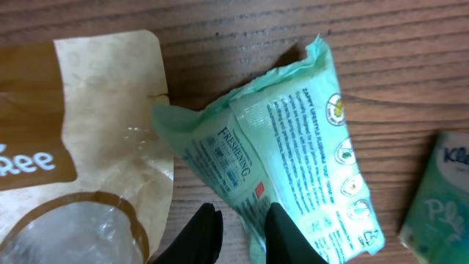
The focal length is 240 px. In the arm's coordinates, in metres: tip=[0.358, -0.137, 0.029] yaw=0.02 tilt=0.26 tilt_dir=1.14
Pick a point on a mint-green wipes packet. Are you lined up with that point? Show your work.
Mint-green wipes packet: pixel (293, 161)
Where the gripper would land: (231, 208)
Offset right in the image ~ 0.029 m
Offset up in the image ~ 0.017 m
Image right, in the arm's axes = (cos(yaw), sin(yaw)) = (cos(0.02), sin(0.02)) = (1.000, 0.020)
Image up, in the arm's axes = (-sin(yaw), cos(yaw)) = (-0.020, 1.000)
Move = offset right * image right + offset up * image up = 0.029 * (1.000, 0.020) + 0.017 * (-0.020, 1.000) = (0.029, 0.018) m
Target = tip + move = (0.358, -0.137) + (0.029, 0.018) = (0.387, -0.119) m
Length of the move = sqrt(0.029**2 + 0.018**2) = 0.034 m
Lined up (within 0.02 m)? 0.034 >= 0.02, so no
